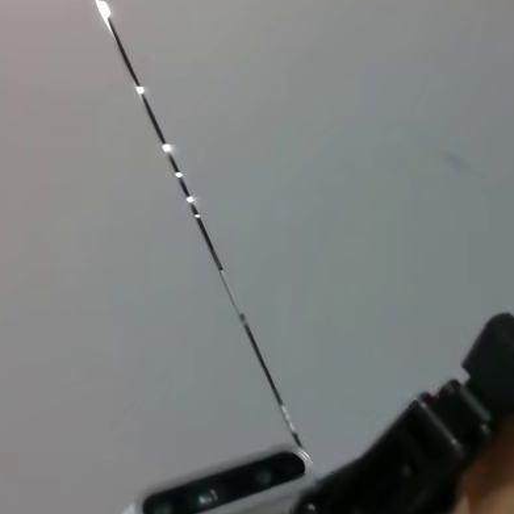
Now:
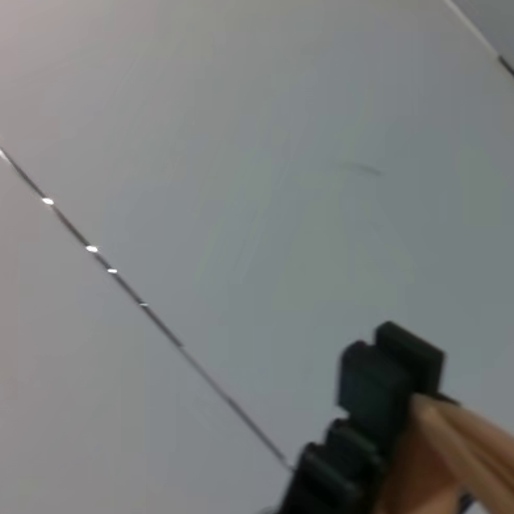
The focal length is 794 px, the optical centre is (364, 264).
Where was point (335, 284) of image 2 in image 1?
[388, 257]
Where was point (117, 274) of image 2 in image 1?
[186, 180]
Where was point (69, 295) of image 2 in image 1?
[134, 185]
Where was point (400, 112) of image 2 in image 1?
[503, 112]
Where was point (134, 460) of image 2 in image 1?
[147, 361]
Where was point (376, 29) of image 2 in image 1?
[506, 25]
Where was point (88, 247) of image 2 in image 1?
[166, 147]
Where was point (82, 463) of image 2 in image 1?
[97, 348]
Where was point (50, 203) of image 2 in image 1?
[142, 92]
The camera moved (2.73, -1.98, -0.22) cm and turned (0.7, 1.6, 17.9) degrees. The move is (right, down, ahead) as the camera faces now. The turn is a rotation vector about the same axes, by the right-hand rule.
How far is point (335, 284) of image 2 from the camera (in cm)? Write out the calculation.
In image 1: (388, 257)
Lens distortion: small
With the camera's turn undone = (388, 257) rotated by (-0.7, -1.6, -17.9) degrees = (364, 263)
Shift in x = 364 - 335 = 29 px
Pixels from centre = 364 - 364 = 0 px
Depth = (focal length * move right - pixels from centre * move ahead) / shift = (794 * 2.73 - 0 * (-0.22)) / 29 = (2167.62 - 0) / 29 = 2167.62 / 29 = 74.7 cm
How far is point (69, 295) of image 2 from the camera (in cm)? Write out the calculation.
In image 1: (134, 185)
Lens distortion: small
With the camera's turn undone = (134, 185) rotated by (-0.7, -1.6, -17.9) degrees = (98, 273)
Shift in x = 98 - 69 = 29 px
Pixels from centre = 98 - 364 = -266 px
Depth = (focal length * move right - pixels from centre * move ahead) / shift = (794 * 2.73 - (-266) * (-0.22)) / 29 = (2167.62 - 58.52) / 29 = 2109.1 / 29 = 72.7 cm
